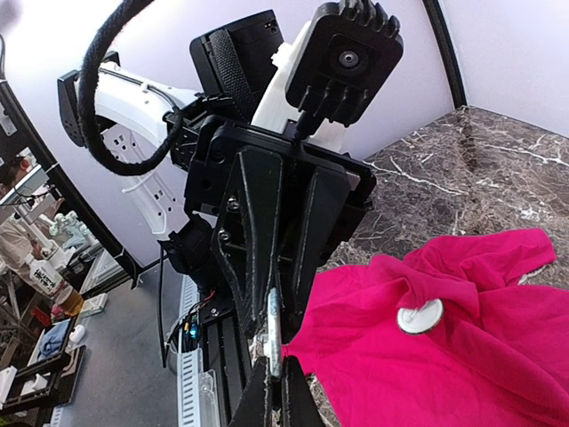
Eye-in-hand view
Operator: What's the z-distance of the shirt seen at 444,374 from the camera? Tell me briefly.
Robot: Around 253 millimetres.
Operator: Checking: how far is the shirt seen at 444,374 from pixel 152,192? Tell me briefly.
Robot: roughly 450 millimetres
Operator: Give the depth of pixel 396,126 relative to the camera. Answer in a sentence.
Robot: It's 731 millimetres away.
Operator: From where the camera stands, is pixel 471,226 or pixel 442,378 closer? Answer in a sentence.
Robot: Pixel 442,378 is nearer.
Operator: Tell me the distance from the camera to pixel 253,277. Tell me briefly.
Robot: Estimated at 106 millimetres.
Operator: Camera distance of pixel 60,181? Answer in a sentence.
Robot: The depth is 592 millimetres.
